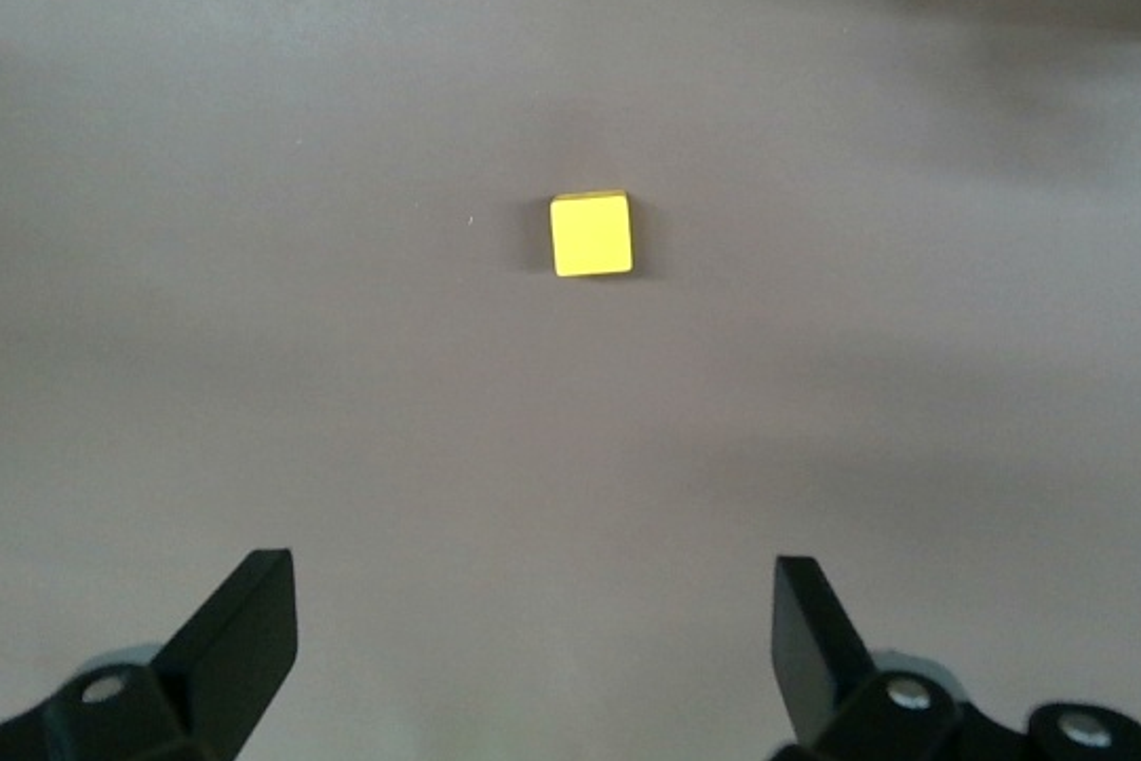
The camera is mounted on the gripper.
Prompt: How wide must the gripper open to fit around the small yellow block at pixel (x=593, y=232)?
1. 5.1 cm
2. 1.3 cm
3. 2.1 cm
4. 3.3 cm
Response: 1

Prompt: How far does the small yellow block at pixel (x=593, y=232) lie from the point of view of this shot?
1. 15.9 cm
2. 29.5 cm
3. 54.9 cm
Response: 3

